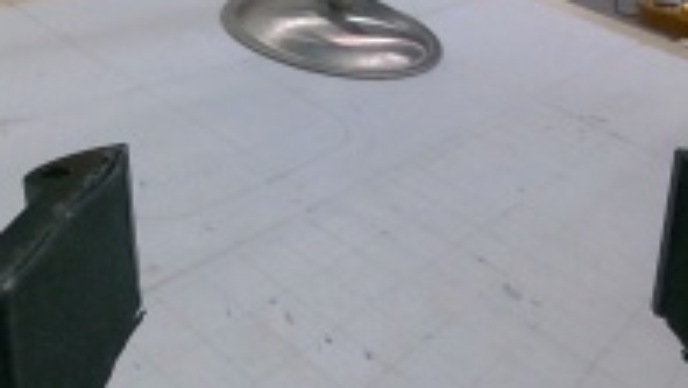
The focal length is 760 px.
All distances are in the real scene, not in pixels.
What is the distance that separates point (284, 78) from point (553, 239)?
0.582 ft

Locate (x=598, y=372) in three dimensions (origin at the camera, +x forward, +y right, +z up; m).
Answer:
(0.271, 0.089, -0.062)

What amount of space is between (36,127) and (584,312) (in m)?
0.248

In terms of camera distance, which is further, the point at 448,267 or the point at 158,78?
the point at 158,78

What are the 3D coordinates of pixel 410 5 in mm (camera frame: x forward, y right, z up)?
(585, 51, 147)

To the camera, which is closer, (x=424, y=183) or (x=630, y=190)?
(x=424, y=183)

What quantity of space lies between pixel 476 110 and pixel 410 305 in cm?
18.7

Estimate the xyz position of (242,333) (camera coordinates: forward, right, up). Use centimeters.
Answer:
(25.5, -3.4, -4.6)

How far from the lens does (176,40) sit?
445mm

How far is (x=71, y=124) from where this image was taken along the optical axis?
34.6 cm

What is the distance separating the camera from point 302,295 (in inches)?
10.91

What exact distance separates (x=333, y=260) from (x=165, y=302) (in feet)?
0.225

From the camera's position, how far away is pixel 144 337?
0.246m

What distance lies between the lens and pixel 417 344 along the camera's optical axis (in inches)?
10.48

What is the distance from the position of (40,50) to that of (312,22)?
6.70 inches

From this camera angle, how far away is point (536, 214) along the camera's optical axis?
0.354 m

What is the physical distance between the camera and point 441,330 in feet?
0.899

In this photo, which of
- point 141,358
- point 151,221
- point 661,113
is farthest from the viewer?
point 661,113

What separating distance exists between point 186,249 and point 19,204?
69 millimetres

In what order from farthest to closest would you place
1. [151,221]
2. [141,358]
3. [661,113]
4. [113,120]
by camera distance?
[661,113], [113,120], [151,221], [141,358]

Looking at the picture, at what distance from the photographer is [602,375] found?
27.0 cm

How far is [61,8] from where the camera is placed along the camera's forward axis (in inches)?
17.88

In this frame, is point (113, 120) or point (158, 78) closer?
point (113, 120)
